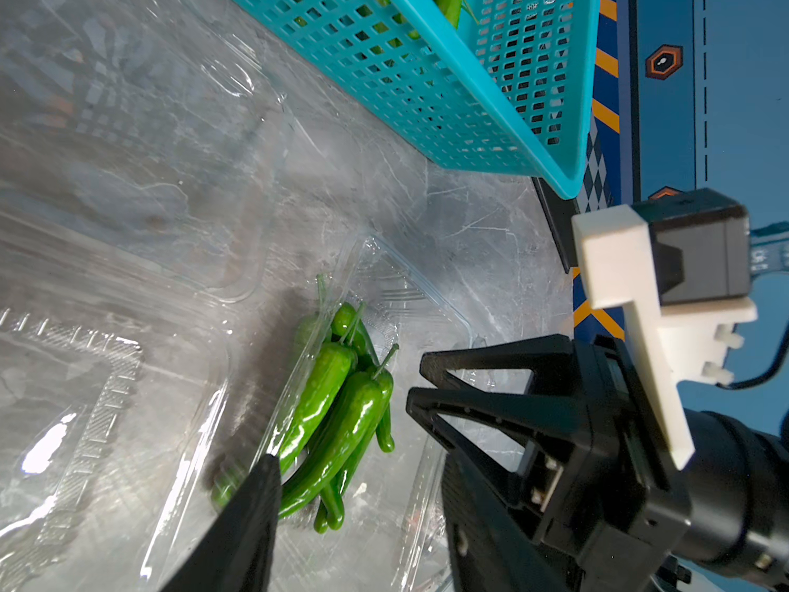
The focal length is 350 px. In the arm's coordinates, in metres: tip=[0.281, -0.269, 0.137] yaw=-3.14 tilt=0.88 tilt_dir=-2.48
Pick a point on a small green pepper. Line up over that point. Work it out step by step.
Small green pepper: at (335, 362)
Spot straight below the gripper: (204, 380)
Offset right in the image ≈ 0.063 m
Offset up in the image ≈ 0.004 m
Image right, in the arm's axes = (cos(yaw), sin(yaw)) = (cos(-3.14), sin(-3.14)) = (-1.000, -0.002)
Image up, in the arm's axes = (-sin(yaw), cos(yaw)) = (0.002, -1.000)
Move = offset right × image right + offset up × image up = 0.063 × (-1.000, -0.002) + 0.004 × (0.002, -1.000) = (-0.063, -0.004) m
Goal = tip + move = (0.281, -0.269) + (-0.063, -0.004) = (0.218, -0.273) m
Distance to move = √((-0.063)² + (-0.004)²) = 0.063 m
Already lined up (within 0.02 m)? 0.063 ≥ 0.02, so no
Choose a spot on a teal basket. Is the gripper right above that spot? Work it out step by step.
Teal basket: at (482, 92)
Spot straight below the gripper: (204, 380)
Offset right in the image ≈ 0.086 m
Offset up in the image ≈ 0.130 m
Image right, in the arm's axes = (cos(yaw), sin(yaw)) = (cos(-3.14), sin(-3.14)) = (-1.000, -0.002)
Image up, in the arm's axes = (-sin(yaw), cos(yaw)) = (0.002, -1.000)
Move = offset right × image right + offset up × image up = 0.086 × (-1.000, -0.002) + 0.130 × (0.002, -1.000) = (-0.086, -0.130) m
Goal = tip + move = (0.281, -0.269) + (-0.086, -0.130) = (0.195, -0.399) m
Distance to move = √((-0.086)² + (-0.130)²) = 0.156 m
Lined up (within 0.02 m)? 0.156 ≥ 0.02, so no
